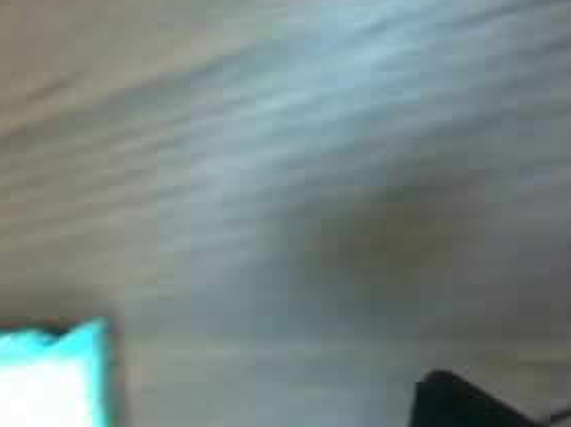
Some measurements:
From the look of it, the point at (365, 235) is 26.2 cm from the camera.
Measured from the camera, the point at (228, 209) is 26.7 cm away.
From the viewpoint of this photo, the point at (191, 419) is 27.9 cm away.
The real-world distance between the point at (496, 360) and the point at (365, 235) is approximately 6.2 cm.
